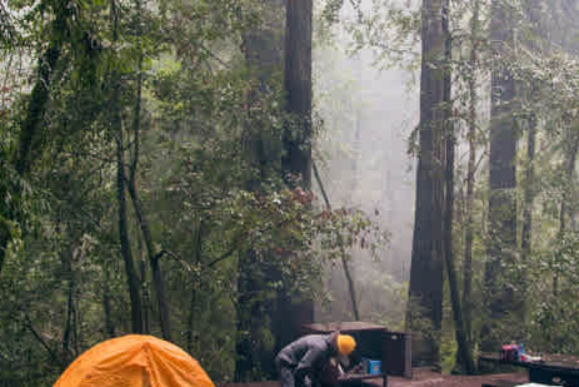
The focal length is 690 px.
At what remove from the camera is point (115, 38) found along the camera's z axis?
740cm

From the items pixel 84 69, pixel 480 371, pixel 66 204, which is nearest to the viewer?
pixel 84 69

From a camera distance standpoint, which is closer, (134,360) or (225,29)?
(134,360)

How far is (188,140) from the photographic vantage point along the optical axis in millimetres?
12633

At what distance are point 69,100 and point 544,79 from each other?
317 inches

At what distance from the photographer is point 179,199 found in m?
11.9

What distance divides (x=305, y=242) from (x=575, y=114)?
5.42m

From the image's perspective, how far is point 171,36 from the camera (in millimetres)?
11172

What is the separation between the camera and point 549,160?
15.2 m

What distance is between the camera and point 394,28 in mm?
15806

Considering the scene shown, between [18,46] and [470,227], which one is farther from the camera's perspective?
[470,227]

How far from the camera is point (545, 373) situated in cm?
953

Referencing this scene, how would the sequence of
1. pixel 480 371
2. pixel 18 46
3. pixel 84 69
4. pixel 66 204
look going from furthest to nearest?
pixel 480 371 > pixel 66 204 > pixel 18 46 > pixel 84 69

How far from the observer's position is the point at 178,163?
12087 millimetres

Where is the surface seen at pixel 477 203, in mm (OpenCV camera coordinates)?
(4432, 242, 15899)

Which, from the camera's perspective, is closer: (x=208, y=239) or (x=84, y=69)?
(x=84, y=69)

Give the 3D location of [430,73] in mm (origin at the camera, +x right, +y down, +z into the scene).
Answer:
(2775, -2367, 13245)

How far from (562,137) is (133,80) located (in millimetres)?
9063

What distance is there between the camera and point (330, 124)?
2764cm

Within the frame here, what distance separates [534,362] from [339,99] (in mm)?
20582

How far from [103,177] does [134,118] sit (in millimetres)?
1136

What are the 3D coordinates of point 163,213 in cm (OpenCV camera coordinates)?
(-218, 34, 1249)

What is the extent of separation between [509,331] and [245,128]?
659cm
